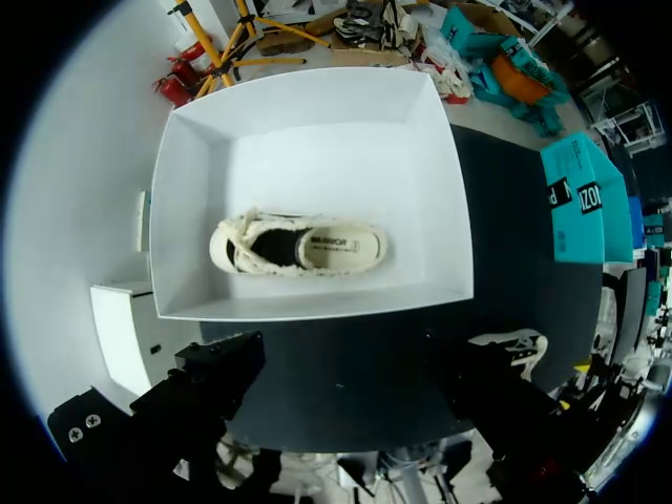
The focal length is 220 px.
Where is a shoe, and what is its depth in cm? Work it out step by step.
Location: (255, 242)
Opposite edges: (295, 277), (300, 216)
Span in pixels = √((300 − 295)² + (277 − 216)²) = 61 px
True span ≈ 7.1 cm
Distance from the camera = focal length × true span / span in pixels = 220 × 7.1 / 61 = 25.6 cm
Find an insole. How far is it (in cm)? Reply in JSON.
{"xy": [339, 247], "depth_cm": 31.7}
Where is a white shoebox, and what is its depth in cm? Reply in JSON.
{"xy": [353, 144], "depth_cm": 33.9}
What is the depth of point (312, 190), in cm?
33.8
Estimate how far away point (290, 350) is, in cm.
34.2
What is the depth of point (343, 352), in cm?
34.5
